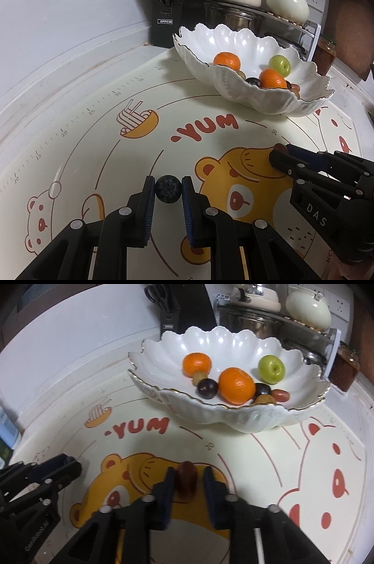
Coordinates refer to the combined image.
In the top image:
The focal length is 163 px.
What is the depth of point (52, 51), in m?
0.216
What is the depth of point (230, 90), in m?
0.162
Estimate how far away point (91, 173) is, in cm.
15.2
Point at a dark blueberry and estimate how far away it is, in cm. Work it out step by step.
Location: (167, 188)
Opposite edges: (168, 175), (168, 204)
Apparent span = 204 - 175 = 29 px
Actual span ≈ 2.2 cm
Distance = focal length * actual span / apparent span = 163 * 2.2 / 29 = 12.4 cm
